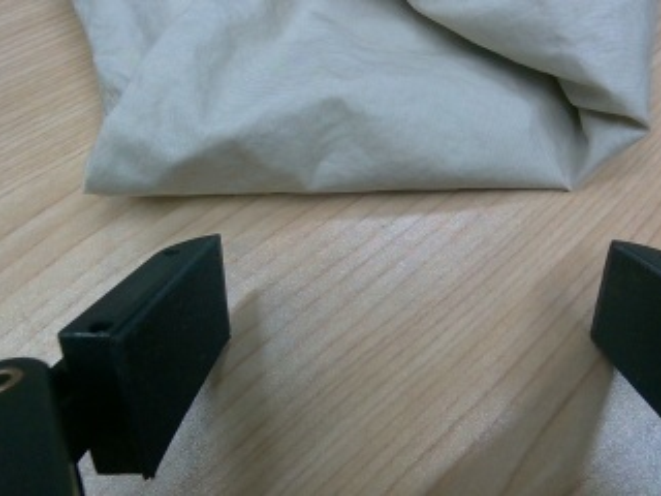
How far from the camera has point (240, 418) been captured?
9.4 cm

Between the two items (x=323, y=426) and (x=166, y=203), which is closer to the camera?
(x=323, y=426)

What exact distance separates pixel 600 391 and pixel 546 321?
18 mm

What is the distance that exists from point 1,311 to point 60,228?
0.02m

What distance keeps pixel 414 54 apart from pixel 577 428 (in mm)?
97

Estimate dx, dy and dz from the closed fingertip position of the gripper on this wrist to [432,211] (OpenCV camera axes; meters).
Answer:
(0.006, -0.016, 0.001)

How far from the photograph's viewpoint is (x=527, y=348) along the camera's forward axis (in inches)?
3.75

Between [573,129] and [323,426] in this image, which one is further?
[573,129]

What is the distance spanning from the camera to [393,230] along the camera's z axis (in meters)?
0.11

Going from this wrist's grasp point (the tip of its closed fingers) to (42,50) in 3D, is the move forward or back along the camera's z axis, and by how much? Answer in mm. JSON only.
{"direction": "forward", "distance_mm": 38}

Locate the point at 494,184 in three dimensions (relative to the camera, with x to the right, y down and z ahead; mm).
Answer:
(42, -16, 111)

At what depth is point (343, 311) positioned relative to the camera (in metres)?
0.10

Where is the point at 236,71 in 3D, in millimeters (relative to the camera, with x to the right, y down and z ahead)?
(-22, -42, 109)

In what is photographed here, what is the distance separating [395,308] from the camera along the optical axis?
0.10m

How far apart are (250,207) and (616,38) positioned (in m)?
0.10

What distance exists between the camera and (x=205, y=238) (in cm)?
8.7

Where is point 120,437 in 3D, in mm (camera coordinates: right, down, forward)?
(-29, 26, 65)

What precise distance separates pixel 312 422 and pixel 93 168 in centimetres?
7.5

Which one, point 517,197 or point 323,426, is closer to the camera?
point 323,426

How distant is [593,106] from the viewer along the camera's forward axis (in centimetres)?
10.6

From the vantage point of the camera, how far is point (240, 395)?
0.316 feet

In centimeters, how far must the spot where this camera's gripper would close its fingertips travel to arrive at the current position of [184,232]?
5.7

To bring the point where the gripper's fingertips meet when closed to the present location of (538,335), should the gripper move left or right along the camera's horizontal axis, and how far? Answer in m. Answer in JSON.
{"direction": "right", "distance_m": 0.026}

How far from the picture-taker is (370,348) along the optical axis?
0.323 feet
